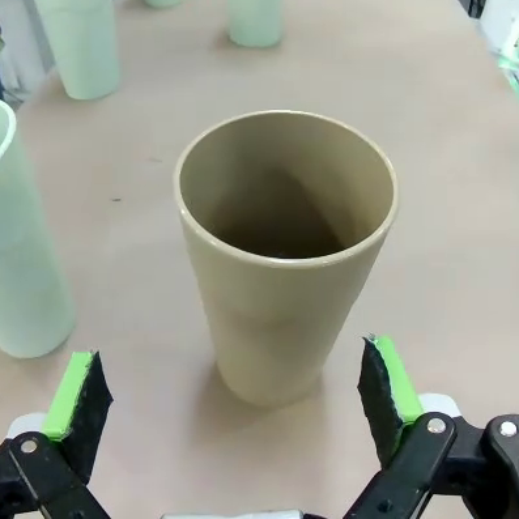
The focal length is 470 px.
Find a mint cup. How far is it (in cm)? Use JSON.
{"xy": [15, 283], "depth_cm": 24.7}
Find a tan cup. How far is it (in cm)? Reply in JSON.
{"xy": [288, 192], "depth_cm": 23.2}
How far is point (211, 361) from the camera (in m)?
0.299
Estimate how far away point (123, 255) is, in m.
0.364
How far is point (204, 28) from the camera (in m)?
0.632
